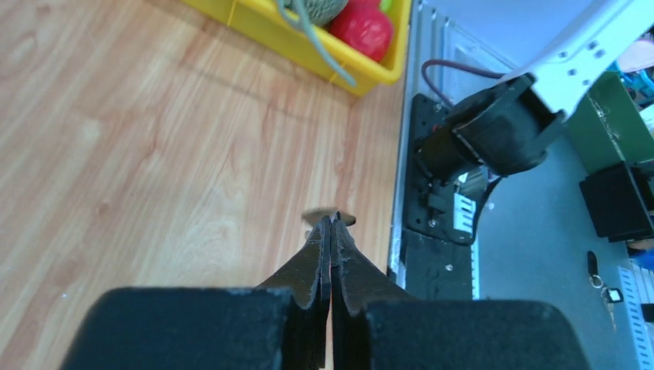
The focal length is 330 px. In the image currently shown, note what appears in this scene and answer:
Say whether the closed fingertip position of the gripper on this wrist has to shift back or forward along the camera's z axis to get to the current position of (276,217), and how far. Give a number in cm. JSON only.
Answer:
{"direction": "forward", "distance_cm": 16.3}

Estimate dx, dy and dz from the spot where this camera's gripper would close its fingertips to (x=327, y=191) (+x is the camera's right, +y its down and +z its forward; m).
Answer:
(-0.005, -0.014, 0.200)

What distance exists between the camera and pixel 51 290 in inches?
8.70

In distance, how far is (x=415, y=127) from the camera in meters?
0.432

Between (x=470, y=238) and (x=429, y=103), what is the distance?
0.191 meters

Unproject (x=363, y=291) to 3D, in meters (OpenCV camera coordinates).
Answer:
(0.007, 0.024, 0.077)

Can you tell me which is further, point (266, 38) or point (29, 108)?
point (266, 38)

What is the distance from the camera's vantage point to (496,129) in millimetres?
303

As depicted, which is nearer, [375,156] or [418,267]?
[418,267]

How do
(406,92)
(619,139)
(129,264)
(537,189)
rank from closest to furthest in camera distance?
1. (129,264)
2. (406,92)
3. (537,189)
4. (619,139)

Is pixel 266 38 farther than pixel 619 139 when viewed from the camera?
No

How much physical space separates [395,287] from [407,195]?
321mm

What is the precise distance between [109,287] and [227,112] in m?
0.179

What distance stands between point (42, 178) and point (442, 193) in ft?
1.267

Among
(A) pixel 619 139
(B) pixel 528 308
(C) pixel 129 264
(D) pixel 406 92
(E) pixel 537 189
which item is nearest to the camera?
(B) pixel 528 308

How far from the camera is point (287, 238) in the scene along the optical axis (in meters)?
0.311

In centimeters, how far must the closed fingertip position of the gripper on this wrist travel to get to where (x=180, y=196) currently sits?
18.1

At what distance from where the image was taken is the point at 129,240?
251 mm

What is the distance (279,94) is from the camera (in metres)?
0.362

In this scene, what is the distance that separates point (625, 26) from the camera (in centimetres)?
29.8

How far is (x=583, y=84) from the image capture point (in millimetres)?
307

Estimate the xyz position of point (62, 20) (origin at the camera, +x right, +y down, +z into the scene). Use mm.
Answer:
(-232, -144, 282)

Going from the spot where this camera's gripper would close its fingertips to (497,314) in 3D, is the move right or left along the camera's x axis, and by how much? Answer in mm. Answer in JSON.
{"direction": "right", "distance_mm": 18}

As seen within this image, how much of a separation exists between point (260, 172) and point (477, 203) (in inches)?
11.51

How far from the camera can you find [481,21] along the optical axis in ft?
1.896

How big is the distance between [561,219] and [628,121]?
35.2cm

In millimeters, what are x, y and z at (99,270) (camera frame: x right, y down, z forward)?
(-168, 59, 237)
